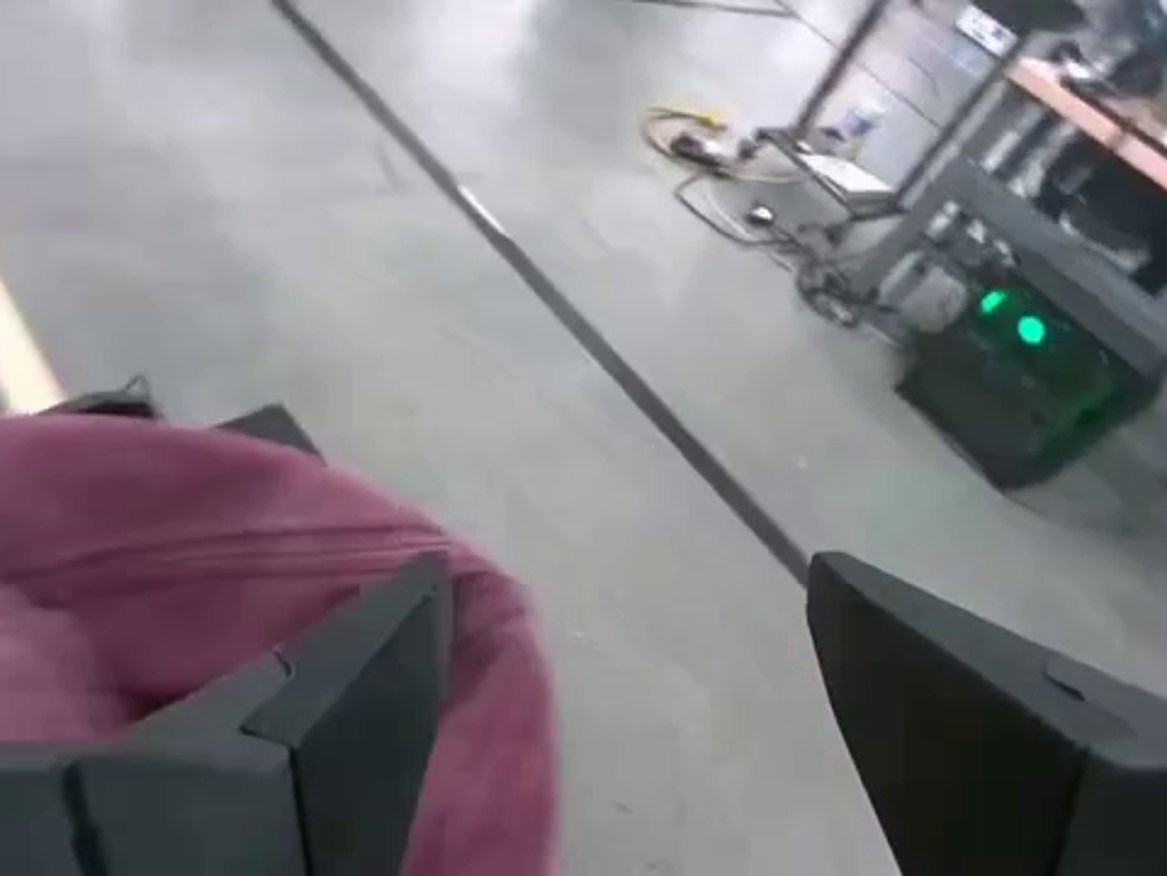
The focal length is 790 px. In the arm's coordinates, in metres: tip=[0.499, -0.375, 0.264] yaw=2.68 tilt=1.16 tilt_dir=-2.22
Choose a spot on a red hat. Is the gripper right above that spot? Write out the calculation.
Red hat: pixel (96, 585)
Going straight down, the gripper lands at: (448, 782)
Error right in the picture ≈ -0.081 m
Error up in the picture ≈ 0.035 m
Picture right, in the arm's axes = (cos(yaw), sin(yaw)) = (cos(2.68), sin(2.68)) = (-0.895, 0.445)
Picture up, in the arm's axes = (-sin(yaw), cos(yaw)) = (-0.445, -0.895)
Move = error right × picture right + error up × picture up = -0.081 × (-0.895, 0.445) + 0.035 × (-0.445, -0.895) = (0.057, -0.067) m
New position = tip + move = (0.499, -0.375) + (0.057, -0.067) = (0.556, -0.442) m
Length of the move = √(0.057² + (-0.067)²) = 0.088 m
Lined up (within 0.02 m)? 0.088 ≥ 0.02, so no
